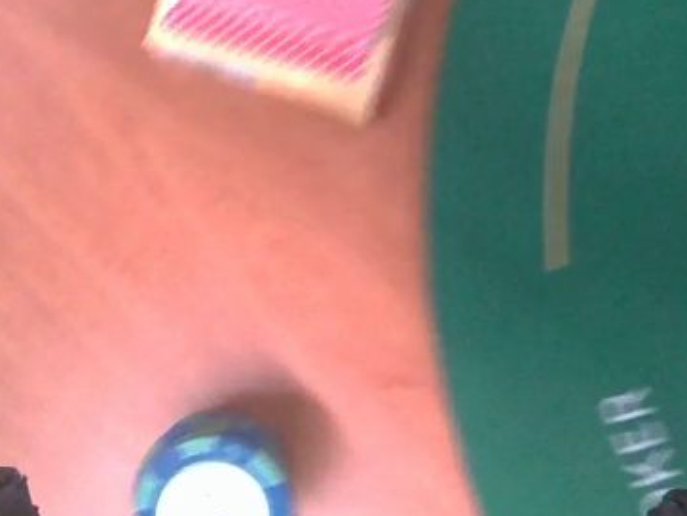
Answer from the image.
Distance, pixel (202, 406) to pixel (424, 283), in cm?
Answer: 7.4cm
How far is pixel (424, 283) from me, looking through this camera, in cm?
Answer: 21.2cm
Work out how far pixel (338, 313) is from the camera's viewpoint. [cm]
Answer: 21.4cm
